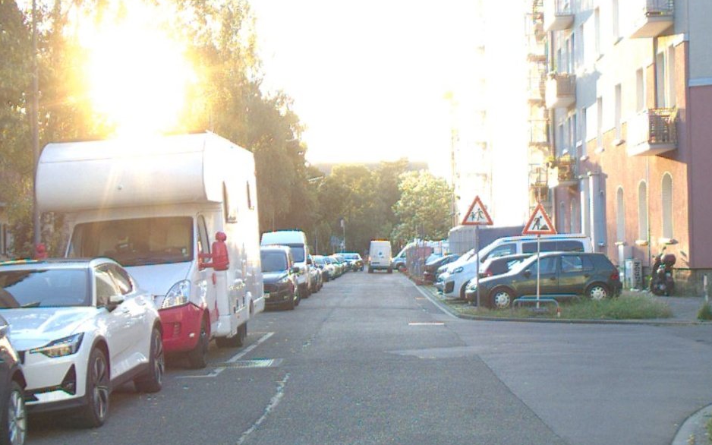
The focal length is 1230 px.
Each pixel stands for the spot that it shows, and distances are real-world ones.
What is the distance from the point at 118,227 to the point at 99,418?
6502 millimetres

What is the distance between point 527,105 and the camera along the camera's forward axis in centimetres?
5968

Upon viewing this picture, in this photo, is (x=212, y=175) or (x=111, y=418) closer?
(x=111, y=418)

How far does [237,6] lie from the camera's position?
3418 cm

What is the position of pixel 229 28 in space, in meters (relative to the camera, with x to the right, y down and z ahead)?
(-3.16, -4.64, 31.03)

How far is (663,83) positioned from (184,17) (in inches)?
602

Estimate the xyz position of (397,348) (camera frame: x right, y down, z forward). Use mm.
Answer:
(673, 1942, 19857)

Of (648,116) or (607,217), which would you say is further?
(607,217)

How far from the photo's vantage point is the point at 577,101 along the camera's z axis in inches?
2101

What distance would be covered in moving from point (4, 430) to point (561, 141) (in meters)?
51.6

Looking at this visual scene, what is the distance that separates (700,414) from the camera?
38.4 ft

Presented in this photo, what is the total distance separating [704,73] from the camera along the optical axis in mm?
33990

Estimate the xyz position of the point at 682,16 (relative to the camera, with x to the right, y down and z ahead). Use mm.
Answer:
(9258, -5575, 34445)

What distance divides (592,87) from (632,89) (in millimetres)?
7679

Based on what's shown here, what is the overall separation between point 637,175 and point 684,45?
7797 millimetres

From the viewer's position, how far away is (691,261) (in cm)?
3416

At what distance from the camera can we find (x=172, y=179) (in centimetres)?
1663

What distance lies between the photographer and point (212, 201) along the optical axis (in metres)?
17.0

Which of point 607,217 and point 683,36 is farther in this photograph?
point 607,217

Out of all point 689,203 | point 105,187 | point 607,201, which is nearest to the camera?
point 105,187

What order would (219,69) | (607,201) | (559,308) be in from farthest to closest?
(607,201)
(219,69)
(559,308)

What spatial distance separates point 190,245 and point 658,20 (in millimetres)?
21442

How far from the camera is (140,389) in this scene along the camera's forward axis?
44.8 feet
